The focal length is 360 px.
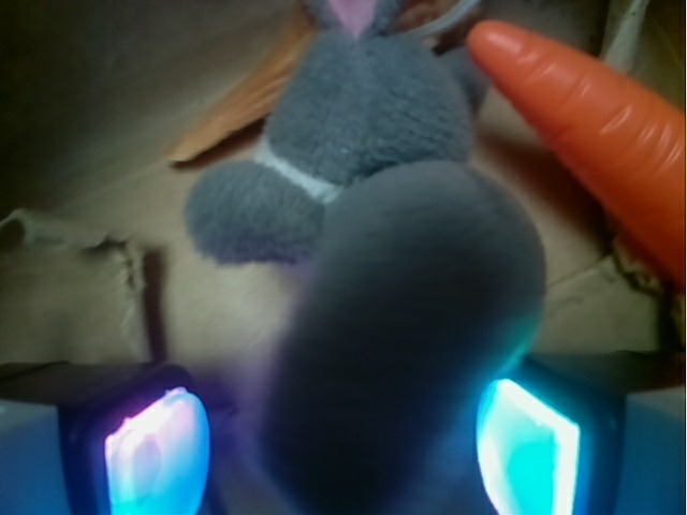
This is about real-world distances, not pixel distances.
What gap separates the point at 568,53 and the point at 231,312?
0.077 m

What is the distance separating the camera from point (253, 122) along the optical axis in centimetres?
7.9

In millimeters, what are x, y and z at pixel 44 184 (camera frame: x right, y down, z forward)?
(-65, -18, 77)

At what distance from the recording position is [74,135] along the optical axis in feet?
0.254

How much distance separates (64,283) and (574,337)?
11.3 centimetres

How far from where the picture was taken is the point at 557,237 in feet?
0.253

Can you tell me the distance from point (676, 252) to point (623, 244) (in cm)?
1.6

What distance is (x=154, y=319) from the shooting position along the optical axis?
0.075 metres

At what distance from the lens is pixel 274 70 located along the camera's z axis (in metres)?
0.077

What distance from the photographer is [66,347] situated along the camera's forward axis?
7.4cm

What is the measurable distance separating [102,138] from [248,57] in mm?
39

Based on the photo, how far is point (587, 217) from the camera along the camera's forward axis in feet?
0.253

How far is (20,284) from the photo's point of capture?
0.075 meters

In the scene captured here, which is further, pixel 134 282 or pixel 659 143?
pixel 134 282

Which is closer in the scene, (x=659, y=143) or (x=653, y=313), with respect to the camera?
(x=659, y=143)

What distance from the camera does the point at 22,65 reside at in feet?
0.226

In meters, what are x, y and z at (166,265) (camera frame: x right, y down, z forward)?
(-0.035, 0.001, 0.076)

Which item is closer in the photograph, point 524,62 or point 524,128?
point 524,62

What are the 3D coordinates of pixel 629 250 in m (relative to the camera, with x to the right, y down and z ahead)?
(0.065, -0.003, 0.072)

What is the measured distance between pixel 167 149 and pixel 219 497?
3.01 inches

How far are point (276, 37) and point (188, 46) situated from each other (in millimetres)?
20
